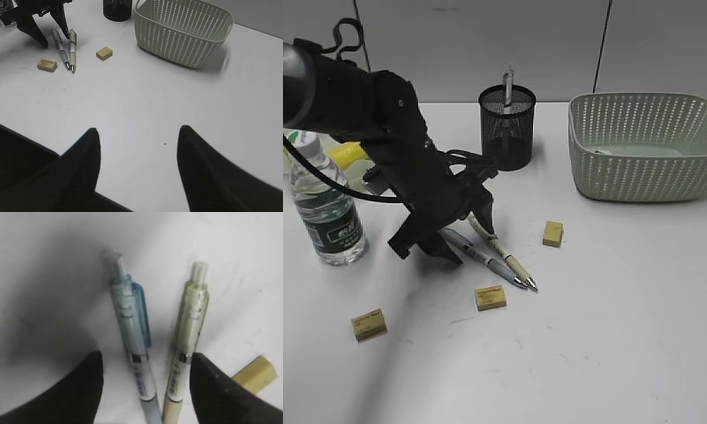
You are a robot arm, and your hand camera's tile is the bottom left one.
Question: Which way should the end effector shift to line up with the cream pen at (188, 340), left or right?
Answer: The answer is right.

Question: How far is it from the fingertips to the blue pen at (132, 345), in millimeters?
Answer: That's about 16 mm.

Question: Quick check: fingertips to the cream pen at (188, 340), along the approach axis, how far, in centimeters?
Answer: Roughly 0.9 cm ahead of the tips.

